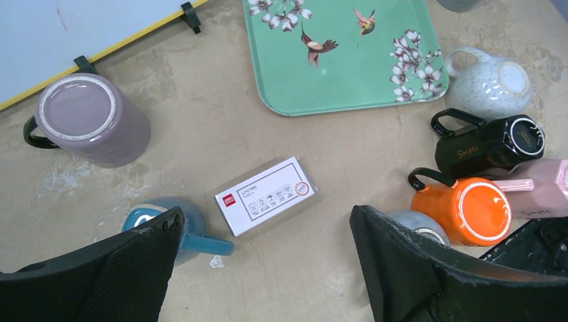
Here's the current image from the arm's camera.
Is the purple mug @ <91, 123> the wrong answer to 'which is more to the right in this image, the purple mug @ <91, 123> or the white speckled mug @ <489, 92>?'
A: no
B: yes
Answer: B
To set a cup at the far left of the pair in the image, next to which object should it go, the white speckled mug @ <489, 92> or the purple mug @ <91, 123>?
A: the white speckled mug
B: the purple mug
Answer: B
